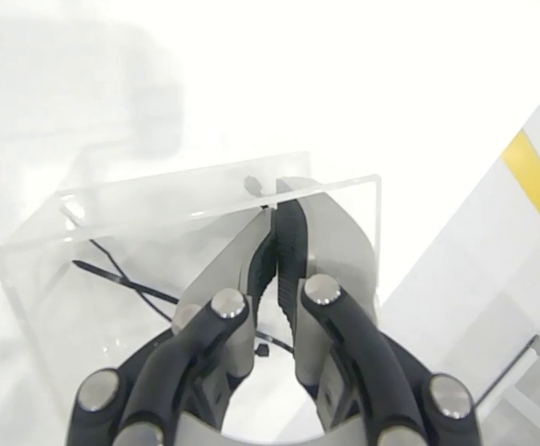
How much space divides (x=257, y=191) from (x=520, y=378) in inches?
69.93

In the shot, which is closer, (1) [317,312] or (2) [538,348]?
(1) [317,312]

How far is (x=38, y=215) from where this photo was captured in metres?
0.114

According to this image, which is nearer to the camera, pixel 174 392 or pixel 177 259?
pixel 174 392

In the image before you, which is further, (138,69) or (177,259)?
(177,259)

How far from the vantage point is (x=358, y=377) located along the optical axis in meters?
0.071

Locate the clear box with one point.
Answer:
[164, 178]

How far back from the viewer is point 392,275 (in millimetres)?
174

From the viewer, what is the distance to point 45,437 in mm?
142

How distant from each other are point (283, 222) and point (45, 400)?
0.377ft

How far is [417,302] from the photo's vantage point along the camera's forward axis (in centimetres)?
112.2

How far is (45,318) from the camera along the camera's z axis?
0.414ft

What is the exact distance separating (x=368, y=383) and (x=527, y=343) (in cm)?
171.0

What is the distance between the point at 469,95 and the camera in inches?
6.02

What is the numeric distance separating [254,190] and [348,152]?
0.042 metres

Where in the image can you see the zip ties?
[125, 283]

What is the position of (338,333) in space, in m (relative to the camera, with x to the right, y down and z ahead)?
(0.015, 0.024, 0.077)

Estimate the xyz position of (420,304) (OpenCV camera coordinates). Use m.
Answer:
(0.481, 0.258, 1.128)

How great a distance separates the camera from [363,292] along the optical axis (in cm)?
9.0
